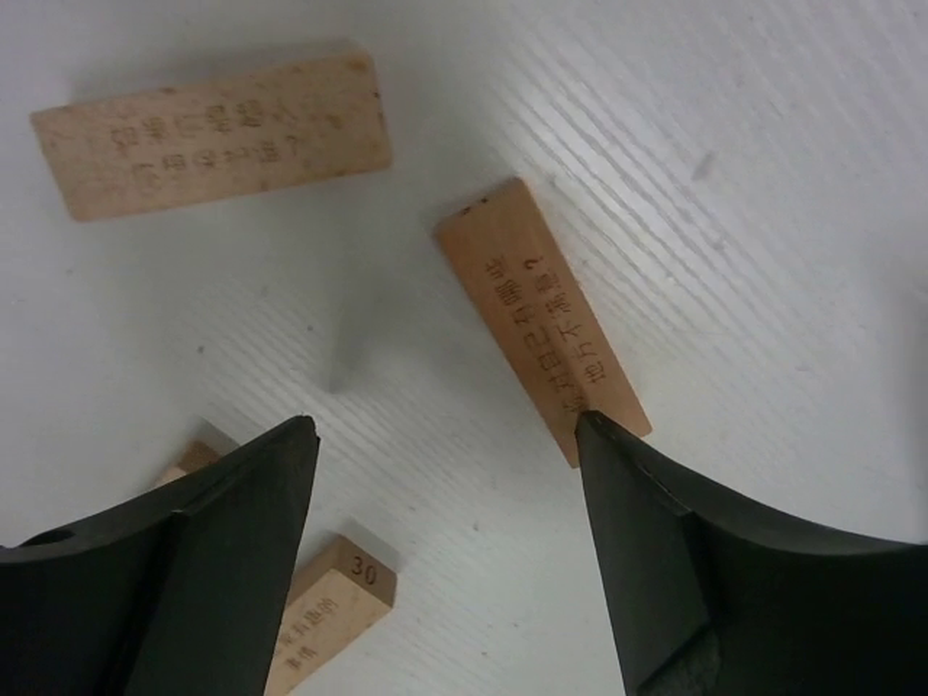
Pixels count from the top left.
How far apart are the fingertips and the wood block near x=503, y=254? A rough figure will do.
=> About 0.05m
